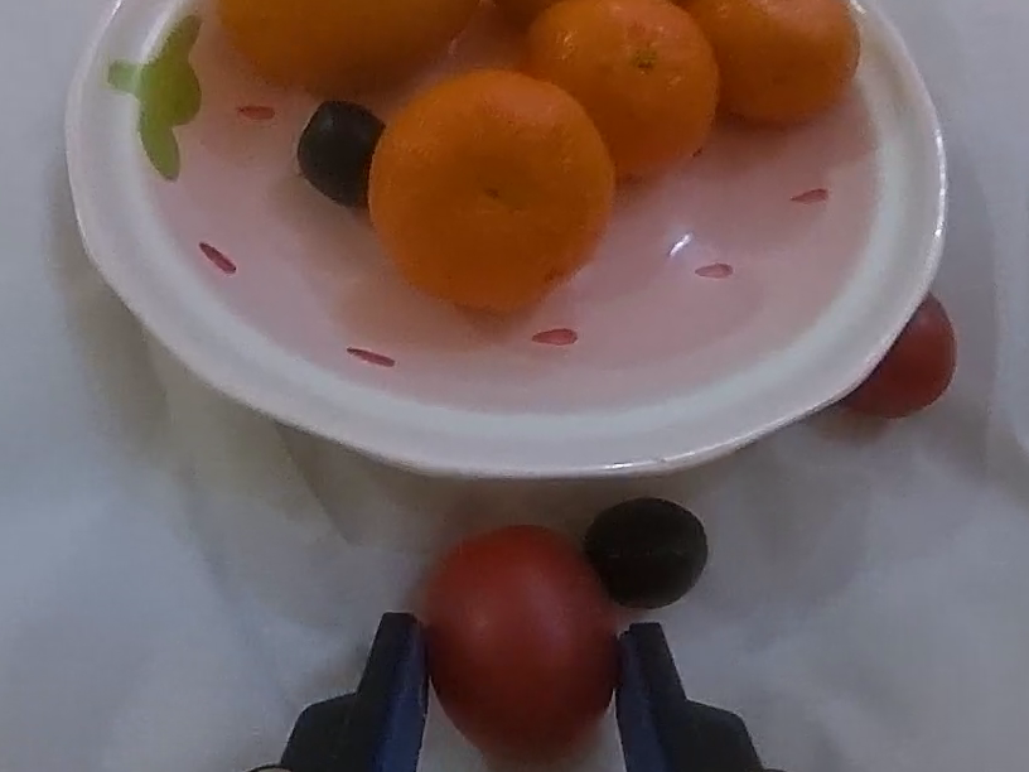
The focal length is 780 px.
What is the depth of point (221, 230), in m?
0.148
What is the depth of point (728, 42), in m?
0.151
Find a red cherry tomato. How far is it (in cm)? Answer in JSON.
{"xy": [523, 625], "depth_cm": 11.3}
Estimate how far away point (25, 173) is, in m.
0.143
